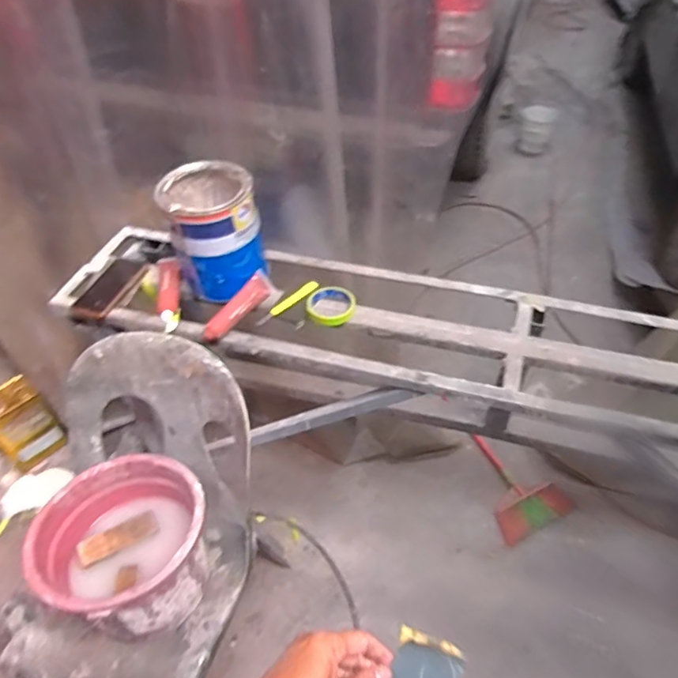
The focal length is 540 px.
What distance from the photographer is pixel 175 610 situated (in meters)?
0.98

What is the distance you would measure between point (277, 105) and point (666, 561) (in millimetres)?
1574

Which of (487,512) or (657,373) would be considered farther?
(487,512)

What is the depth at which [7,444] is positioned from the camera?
1776mm

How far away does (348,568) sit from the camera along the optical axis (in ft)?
4.99

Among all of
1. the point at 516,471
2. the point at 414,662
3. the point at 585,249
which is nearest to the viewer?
the point at 414,662

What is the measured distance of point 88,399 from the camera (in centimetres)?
109.7

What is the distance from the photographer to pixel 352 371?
3.163 feet

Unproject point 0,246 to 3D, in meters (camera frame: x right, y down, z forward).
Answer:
(-1.067, -0.289, 1.776)

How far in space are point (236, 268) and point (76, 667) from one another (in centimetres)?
78.9

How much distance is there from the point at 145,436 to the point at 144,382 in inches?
29.41

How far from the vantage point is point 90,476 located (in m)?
1.04

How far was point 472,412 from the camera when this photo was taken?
1.34 m

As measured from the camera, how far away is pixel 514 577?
1.47 metres

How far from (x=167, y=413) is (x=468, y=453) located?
103.9 centimetres

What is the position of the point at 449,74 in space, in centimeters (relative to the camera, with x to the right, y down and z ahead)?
(35.1, -82.5, 167.6)

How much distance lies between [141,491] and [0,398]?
0.94 metres

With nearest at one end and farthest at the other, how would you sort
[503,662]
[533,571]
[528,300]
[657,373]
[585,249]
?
[657,373] < [528,300] < [503,662] < [533,571] < [585,249]

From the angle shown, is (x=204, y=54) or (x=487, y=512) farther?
(x=487, y=512)

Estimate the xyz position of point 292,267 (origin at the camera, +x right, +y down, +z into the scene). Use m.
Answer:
(-0.095, -0.153, 1.170)

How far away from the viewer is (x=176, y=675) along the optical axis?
95.1 centimetres

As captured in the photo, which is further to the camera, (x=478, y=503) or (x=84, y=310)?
(x=478, y=503)

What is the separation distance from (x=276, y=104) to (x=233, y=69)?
10.8cm
